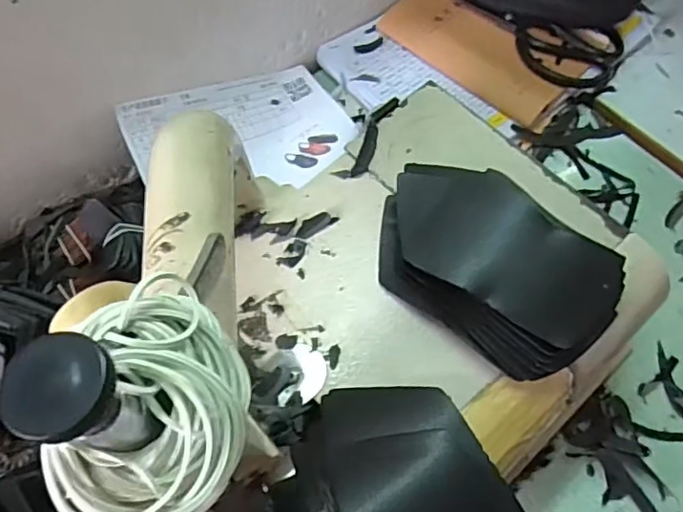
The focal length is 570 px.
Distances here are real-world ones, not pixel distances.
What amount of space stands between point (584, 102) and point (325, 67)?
26.8 centimetres

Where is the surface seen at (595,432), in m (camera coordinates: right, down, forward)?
(0.200, 0.138, 0.448)

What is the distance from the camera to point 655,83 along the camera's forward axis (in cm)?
57.7

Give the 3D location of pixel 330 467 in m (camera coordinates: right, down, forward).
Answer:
(-0.006, 0.113, 0.305)

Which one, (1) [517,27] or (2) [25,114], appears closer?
(2) [25,114]

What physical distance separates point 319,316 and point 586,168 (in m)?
0.340

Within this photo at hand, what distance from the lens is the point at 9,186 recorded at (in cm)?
47.7

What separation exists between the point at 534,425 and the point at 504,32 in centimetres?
41.7

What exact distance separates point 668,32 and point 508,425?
19.50 inches

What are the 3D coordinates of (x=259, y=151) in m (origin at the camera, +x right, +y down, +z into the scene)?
(-0.078, -0.100, 0.546)

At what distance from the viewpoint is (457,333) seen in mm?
338

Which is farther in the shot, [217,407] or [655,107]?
[655,107]

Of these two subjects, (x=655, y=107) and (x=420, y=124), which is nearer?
(x=420, y=124)

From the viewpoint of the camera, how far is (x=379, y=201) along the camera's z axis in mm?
383

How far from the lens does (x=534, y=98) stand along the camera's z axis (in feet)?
1.825

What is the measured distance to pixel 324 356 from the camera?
1.122ft

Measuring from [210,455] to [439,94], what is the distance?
335 mm

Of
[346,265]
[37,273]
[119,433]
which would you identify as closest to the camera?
[119,433]

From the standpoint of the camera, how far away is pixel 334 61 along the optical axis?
23.53 inches

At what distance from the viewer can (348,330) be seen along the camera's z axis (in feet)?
1.143

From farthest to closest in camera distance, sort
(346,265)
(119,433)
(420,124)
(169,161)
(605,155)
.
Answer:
(605,155) → (420,124) → (346,265) → (169,161) → (119,433)

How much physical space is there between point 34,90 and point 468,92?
1.292ft

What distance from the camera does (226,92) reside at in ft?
1.824
